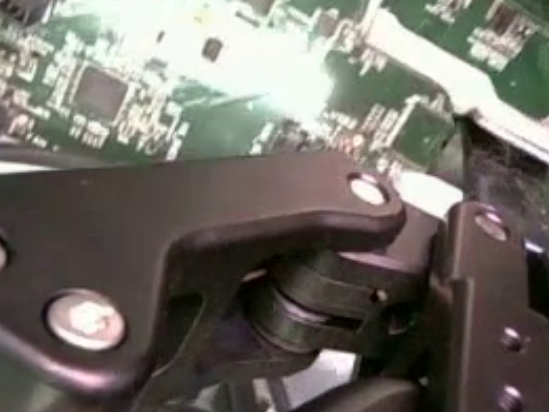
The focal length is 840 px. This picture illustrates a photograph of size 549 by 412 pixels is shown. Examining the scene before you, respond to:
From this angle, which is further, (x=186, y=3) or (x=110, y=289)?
(x=186, y=3)

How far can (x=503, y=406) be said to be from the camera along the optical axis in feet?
0.265

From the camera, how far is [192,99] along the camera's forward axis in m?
0.208

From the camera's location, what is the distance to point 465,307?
0.093 m

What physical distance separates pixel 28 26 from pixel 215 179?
0.121 m

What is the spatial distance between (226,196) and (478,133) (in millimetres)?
73

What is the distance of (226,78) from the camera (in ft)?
0.671

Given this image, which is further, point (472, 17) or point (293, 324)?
point (472, 17)

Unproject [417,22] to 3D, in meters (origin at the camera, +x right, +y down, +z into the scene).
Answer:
(0.033, -0.042, 0.191)

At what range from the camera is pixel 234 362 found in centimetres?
10.5

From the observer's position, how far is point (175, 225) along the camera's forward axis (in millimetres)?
91

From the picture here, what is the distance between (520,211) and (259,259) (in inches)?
2.13

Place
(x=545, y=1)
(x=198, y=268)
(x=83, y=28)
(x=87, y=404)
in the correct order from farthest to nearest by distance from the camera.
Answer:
(x=83, y=28) → (x=545, y=1) → (x=198, y=268) → (x=87, y=404)

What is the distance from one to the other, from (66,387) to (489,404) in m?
0.038

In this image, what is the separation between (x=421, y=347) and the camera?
9.7cm

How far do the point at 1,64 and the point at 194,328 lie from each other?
0.437 ft

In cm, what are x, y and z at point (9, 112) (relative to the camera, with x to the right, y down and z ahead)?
(-6.3, -2.3, 21.7)

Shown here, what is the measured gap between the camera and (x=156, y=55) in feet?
0.672

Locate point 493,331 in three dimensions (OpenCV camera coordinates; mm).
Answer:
(24, 14, 91)

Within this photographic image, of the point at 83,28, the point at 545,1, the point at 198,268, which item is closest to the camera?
the point at 198,268

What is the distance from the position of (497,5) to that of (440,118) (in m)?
0.030

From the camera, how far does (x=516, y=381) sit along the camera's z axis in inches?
3.29

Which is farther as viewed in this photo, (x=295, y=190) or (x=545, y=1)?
(x=545, y=1)
